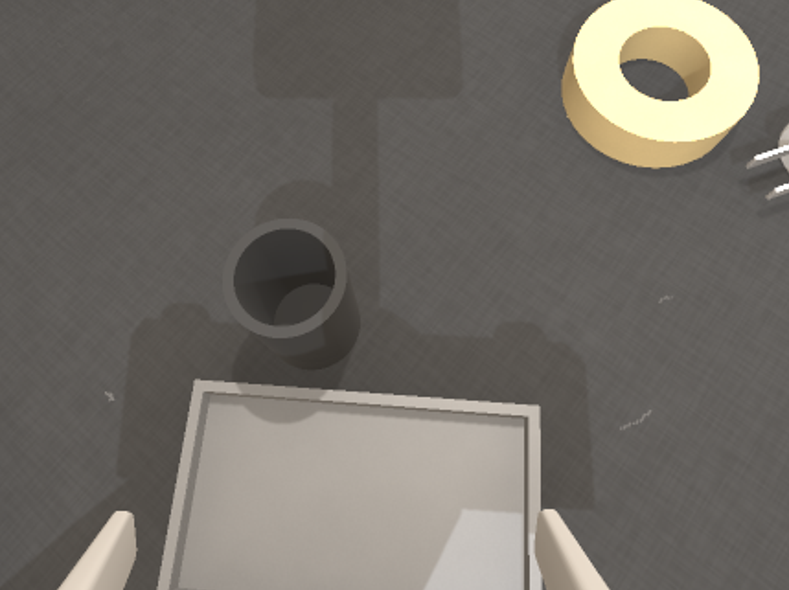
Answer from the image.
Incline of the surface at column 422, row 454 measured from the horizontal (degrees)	0 degrees
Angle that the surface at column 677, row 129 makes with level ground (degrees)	0 degrees
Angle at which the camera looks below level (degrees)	74 degrees
